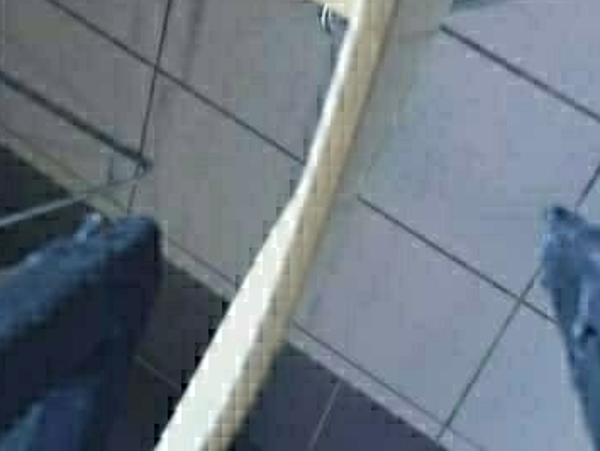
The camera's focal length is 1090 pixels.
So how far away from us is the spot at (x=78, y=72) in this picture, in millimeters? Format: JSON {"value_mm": 1437}
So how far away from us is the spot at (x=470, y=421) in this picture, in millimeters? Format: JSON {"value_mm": 1474}
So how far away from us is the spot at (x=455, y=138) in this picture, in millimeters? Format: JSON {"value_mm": 1227}
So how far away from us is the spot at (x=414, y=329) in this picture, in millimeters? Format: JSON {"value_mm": 1424}
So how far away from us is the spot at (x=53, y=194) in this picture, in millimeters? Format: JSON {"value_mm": 1589}
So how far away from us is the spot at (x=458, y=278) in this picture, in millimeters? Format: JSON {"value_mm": 1344}
